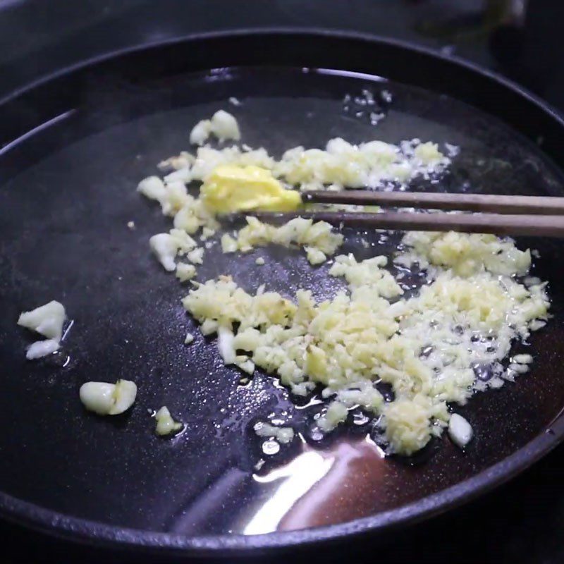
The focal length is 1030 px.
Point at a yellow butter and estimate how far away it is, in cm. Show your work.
Position in the image: (246, 190)
Opposite edges: (201, 186), (300, 198)
Span in the image = √((300 − 201)² + (198 − 186)²) = 100 px
True span ≈ 3.5 cm
Depth = focal length × true span / span in the image = 1030 × 3.5 / 100 = 36.0 cm
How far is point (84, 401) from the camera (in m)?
0.314
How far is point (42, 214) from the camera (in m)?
0.372
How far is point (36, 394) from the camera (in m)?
0.320
